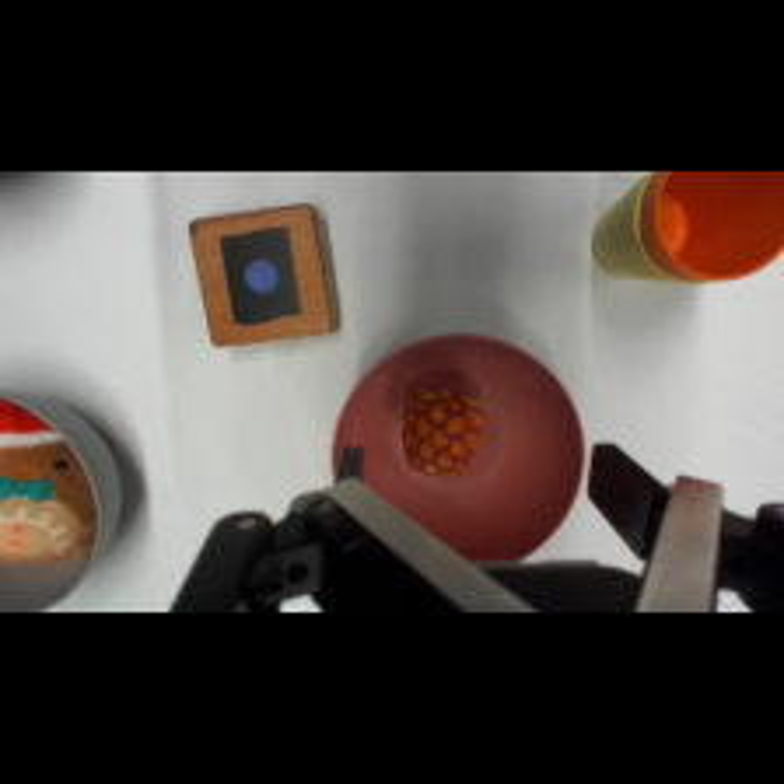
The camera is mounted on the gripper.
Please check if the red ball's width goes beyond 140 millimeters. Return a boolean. False
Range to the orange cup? Roughly 289 millimeters
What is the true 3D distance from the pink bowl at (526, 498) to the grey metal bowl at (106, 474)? Roughly 320 millimeters
